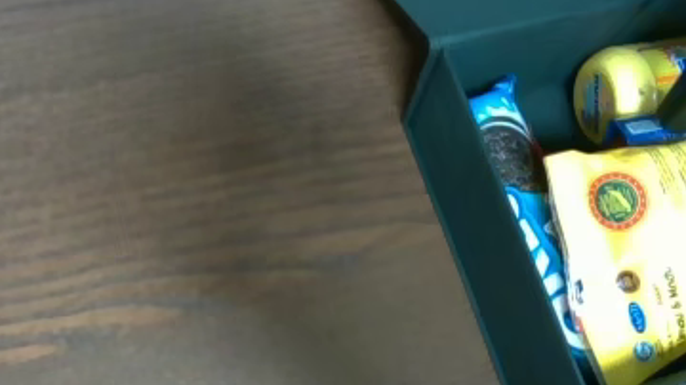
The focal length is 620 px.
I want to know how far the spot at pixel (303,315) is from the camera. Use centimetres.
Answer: The z-distance from the camera to the spot at pixel (303,315) is 32.4 centimetres.
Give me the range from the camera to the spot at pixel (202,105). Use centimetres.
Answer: Measured from the camera, the spot at pixel (202,105) is 36.1 centimetres away.
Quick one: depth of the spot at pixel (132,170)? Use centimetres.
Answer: The depth of the spot at pixel (132,170) is 34.3 centimetres.
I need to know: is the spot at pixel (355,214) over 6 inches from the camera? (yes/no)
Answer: yes
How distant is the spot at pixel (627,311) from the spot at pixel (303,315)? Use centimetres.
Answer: Going straight from the spot at pixel (303,315) to the spot at pixel (627,311) covers 15.9 centimetres.
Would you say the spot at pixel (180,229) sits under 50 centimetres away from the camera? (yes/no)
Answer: yes
